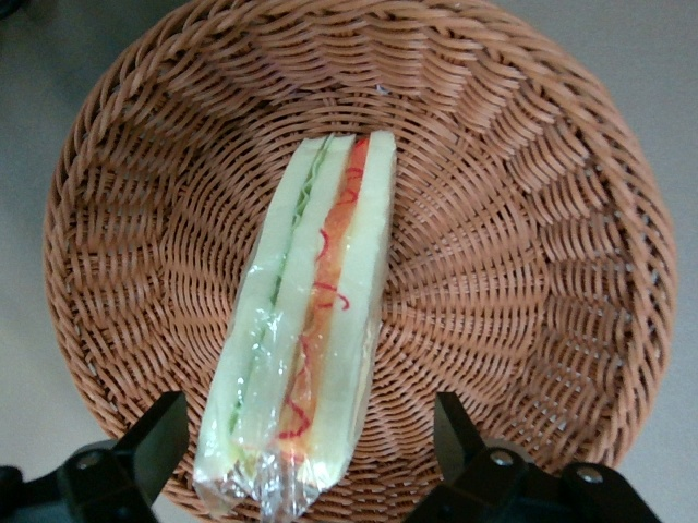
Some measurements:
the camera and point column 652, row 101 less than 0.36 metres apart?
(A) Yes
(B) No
(A)

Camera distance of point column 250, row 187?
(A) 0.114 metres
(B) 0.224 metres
(B)

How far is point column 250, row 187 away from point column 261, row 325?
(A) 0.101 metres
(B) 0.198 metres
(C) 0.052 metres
(A)

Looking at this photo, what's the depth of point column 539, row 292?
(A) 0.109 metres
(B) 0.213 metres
(B)

